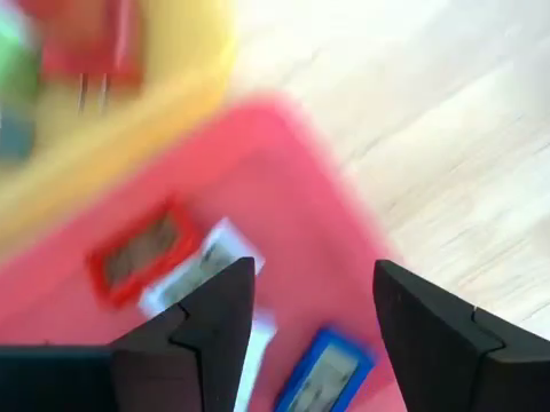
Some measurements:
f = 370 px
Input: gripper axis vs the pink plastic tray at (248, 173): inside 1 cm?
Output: no
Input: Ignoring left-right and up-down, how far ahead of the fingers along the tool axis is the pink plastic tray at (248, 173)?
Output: 12.1 cm
